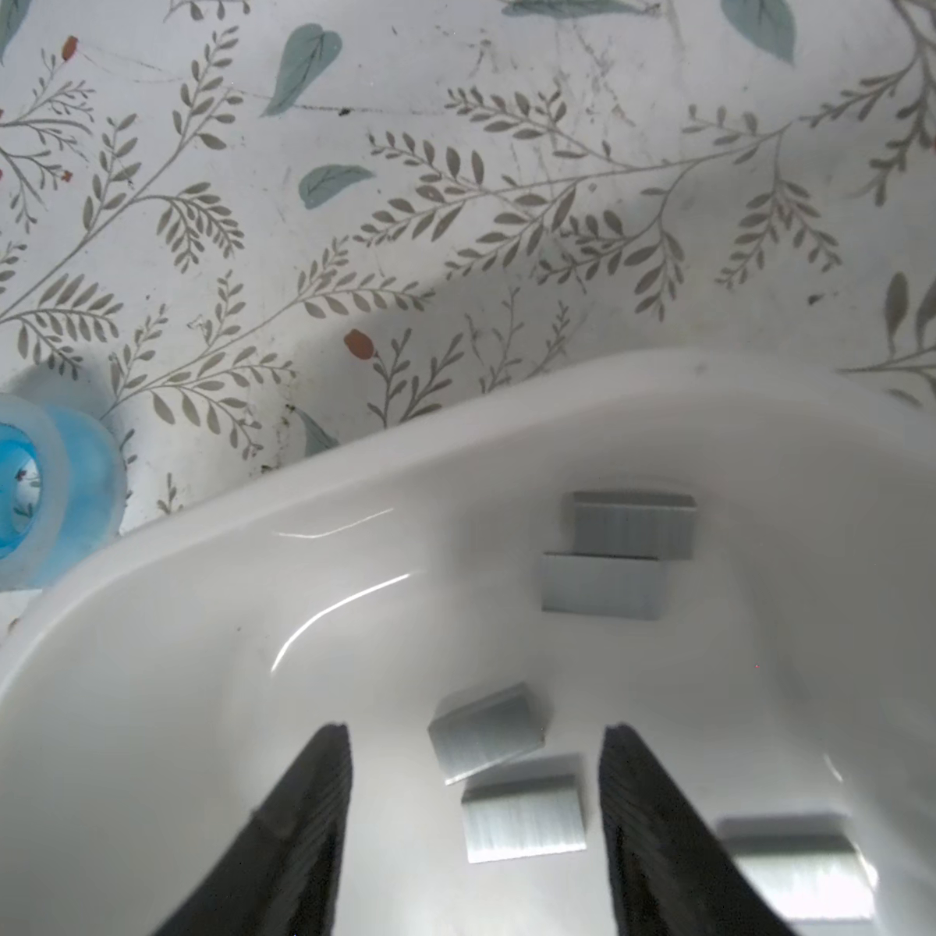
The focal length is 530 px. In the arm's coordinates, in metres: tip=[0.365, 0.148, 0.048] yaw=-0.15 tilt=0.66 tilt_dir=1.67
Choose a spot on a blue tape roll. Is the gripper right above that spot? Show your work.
Blue tape roll: pixel (17, 489)
Going straight down, the gripper lands at: (496, 705)
Gap right in the picture ≈ -0.142 m
Gap up in the picture ≈ 0.052 m
Picture right, in the arm's axes = (cos(yaw), sin(yaw)) = (cos(-0.15), sin(-0.15)) = (0.989, -0.149)
Picture up, in the arm's axes = (-sin(yaw), cos(yaw)) = (0.149, 0.989)
Move = gap right × picture right + gap up × picture up = -0.142 × (0.989, -0.149) + 0.052 × (0.149, 0.989) = (-0.133, 0.073) m
New position = tip + move = (0.365, 0.148) + (-0.133, 0.073) = (0.232, 0.221) m
Length of the move = √((-0.133)² + 0.073²) = 0.152 m
Lined up (within 0.02 m)? 0.152 ≥ 0.02, so no
